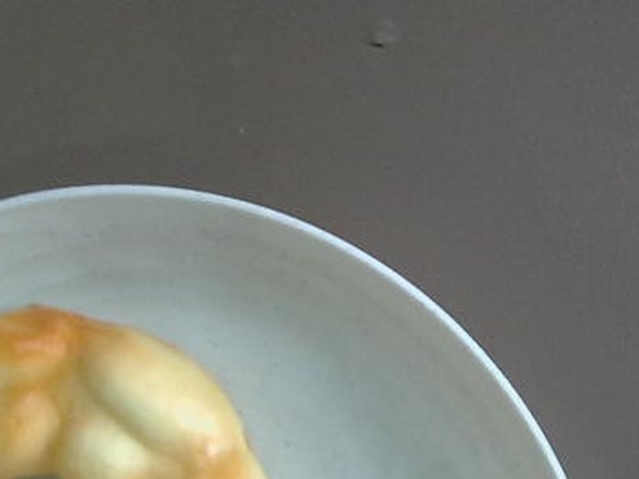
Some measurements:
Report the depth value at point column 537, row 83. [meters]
0.190 m.
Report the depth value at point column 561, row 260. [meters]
0.189 m.
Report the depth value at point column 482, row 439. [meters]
0.178 m.
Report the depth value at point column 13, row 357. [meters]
0.186 m.
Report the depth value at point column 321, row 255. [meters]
0.179 m.
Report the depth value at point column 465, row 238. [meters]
0.194 m.
